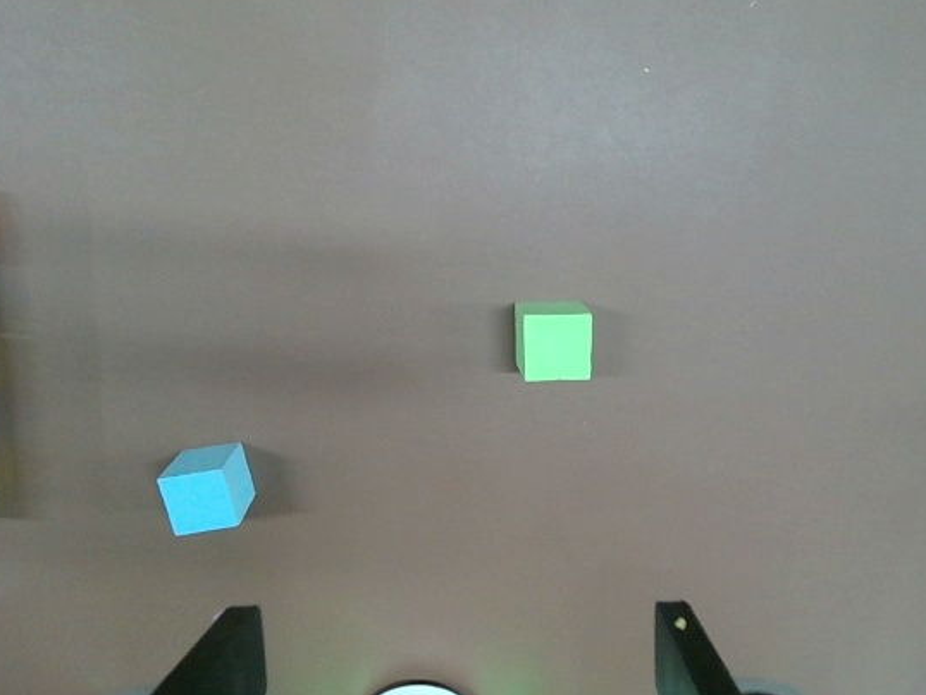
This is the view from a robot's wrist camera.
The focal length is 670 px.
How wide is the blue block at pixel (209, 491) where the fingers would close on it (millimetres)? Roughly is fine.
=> 77
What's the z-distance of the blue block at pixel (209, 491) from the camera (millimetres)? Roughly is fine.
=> 588
